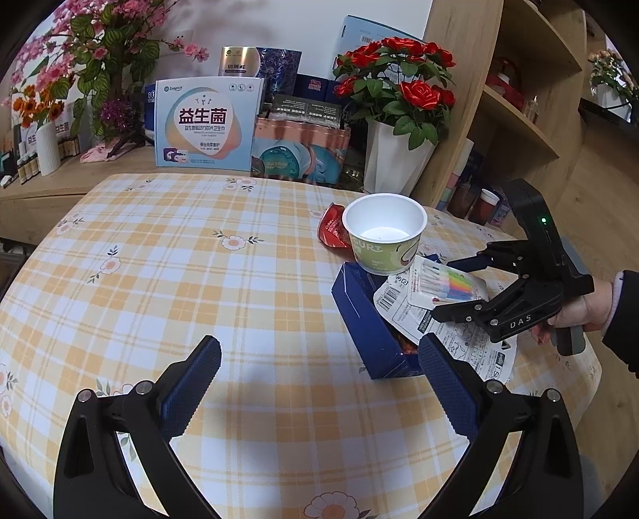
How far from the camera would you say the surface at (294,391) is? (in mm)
The z-distance from the camera to the surface at (294,391) is 181 mm.
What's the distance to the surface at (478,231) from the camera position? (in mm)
Measured from the camera, the surface at (478,231) is 553 mm away.
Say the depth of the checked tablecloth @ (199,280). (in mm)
The camera sees the checked tablecloth @ (199,280) at a depth of 244 mm.
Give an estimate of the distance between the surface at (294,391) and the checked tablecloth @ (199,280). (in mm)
The segment joining the surface at (294,391) and the checked tablecloth @ (199,280) has a length of 153 mm.
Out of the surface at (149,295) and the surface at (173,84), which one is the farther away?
Looking at the surface at (149,295) and the surface at (173,84), the one further back is the surface at (173,84).
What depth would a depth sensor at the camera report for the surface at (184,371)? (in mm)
The surface at (184,371) is at a depth of 78 mm.
